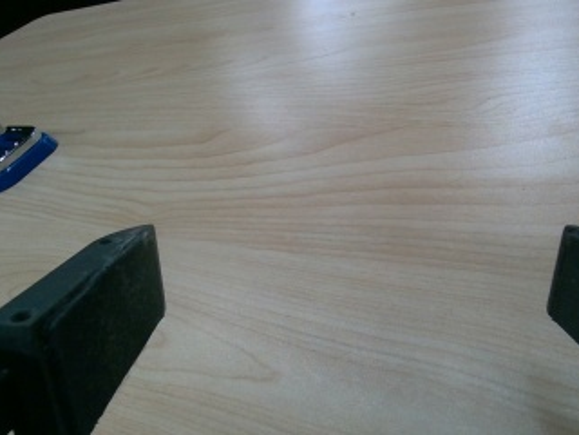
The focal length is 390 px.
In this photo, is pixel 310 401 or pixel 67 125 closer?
pixel 310 401

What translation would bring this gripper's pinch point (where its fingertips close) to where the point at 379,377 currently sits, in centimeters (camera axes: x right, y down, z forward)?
(1.0, 4.2, 0.9)

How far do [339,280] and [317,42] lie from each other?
22.1cm

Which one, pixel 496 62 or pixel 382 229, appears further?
pixel 496 62

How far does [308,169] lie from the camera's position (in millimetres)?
201

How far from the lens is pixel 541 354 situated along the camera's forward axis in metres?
0.110

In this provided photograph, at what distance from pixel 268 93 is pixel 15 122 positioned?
0.264 meters

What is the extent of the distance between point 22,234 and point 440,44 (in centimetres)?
28.0

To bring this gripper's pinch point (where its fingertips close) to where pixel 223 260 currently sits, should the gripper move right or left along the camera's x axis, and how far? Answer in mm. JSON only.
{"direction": "left", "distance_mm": 47}

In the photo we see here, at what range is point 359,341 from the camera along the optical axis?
13.1 cm

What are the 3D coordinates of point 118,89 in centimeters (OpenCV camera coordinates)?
(-15.0, -11.2, 35.8)

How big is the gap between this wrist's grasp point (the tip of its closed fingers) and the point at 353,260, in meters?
0.044

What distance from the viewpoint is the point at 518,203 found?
0.148 m

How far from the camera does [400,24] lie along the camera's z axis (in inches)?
11.17

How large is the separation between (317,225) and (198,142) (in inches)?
4.59

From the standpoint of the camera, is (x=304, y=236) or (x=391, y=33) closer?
(x=304, y=236)

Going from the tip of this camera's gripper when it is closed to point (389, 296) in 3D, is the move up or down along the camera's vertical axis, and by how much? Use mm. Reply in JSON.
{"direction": "down", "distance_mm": 20}

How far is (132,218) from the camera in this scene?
8.50 inches

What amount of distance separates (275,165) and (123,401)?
12.6 cm

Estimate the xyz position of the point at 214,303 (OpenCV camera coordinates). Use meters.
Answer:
(-0.030, 0.035, 0.161)

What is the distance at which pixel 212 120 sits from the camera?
0.869ft

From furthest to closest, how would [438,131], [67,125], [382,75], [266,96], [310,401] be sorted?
1. [67,125]
2. [266,96]
3. [382,75]
4. [438,131]
5. [310,401]

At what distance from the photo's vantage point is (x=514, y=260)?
13.2cm

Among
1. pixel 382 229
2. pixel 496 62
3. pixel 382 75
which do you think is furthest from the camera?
pixel 382 75

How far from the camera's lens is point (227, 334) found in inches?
5.87

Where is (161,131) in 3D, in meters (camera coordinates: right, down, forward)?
(-0.087, -0.059, 0.277)
